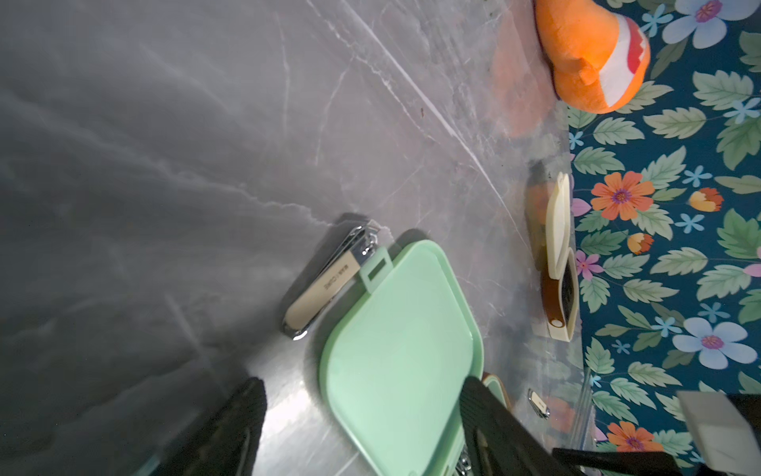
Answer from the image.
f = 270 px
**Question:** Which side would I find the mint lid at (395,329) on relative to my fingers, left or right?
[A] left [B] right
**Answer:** [B]

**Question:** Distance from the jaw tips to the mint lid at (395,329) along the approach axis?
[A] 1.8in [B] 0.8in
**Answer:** [A]

